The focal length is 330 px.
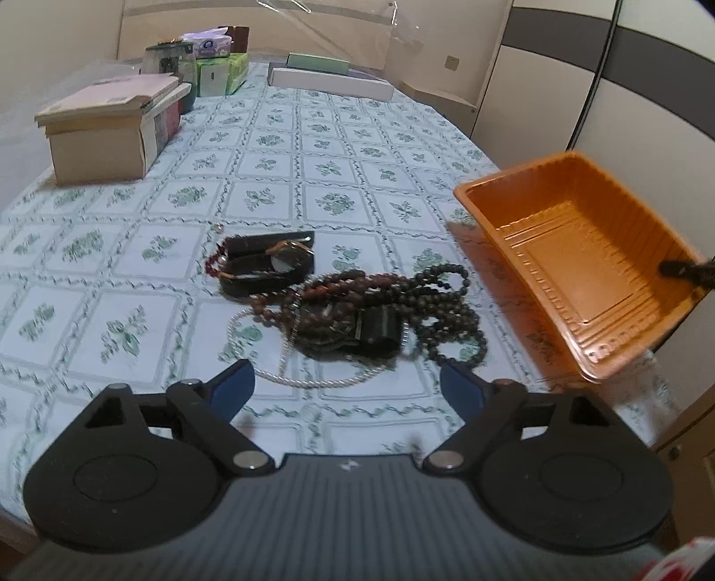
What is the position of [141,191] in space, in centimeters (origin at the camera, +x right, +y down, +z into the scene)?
(-25.0, -11.0, 33.6)

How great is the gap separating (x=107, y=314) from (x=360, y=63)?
1.911 m

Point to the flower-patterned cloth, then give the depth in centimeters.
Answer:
[276, 170], 42.4 centimeters

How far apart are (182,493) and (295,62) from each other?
1098 mm

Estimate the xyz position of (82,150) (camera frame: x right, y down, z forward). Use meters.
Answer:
(-0.352, -0.175, 0.306)

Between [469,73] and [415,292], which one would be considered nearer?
[415,292]

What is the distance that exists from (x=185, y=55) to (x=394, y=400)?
704 mm

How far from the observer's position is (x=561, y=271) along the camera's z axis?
1.055ft

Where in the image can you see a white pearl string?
(316, 384)

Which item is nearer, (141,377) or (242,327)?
(141,377)

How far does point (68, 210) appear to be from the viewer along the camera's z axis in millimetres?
283

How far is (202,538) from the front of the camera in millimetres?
37

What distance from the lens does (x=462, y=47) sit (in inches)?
64.86

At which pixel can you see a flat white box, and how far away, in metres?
(331, 82), 0.830 metres

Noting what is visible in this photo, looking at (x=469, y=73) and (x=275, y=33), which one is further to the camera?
(x=469, y=73)

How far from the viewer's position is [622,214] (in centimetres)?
29.9

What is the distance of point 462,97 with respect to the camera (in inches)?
74.80

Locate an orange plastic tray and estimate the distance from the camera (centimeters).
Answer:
[582,263], 32.0 centimeters

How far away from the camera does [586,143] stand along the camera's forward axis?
3.663 ft

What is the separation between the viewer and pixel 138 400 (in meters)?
0.079

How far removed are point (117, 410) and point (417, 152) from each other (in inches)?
24.27
